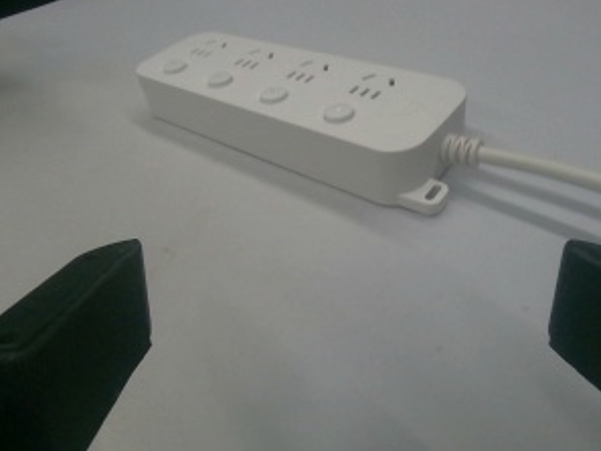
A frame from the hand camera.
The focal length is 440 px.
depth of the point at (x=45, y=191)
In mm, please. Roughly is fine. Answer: 253 mm
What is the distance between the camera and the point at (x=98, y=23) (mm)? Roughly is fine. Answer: 459 mm
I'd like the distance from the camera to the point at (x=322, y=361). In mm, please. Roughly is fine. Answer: 155 mm
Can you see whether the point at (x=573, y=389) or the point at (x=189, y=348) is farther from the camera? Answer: the point at (x=189, y=348)
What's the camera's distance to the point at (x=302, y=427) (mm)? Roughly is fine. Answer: 139 mm
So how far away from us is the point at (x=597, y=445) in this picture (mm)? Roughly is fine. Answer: 125 mm
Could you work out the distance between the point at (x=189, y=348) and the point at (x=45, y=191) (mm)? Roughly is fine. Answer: 152 mm
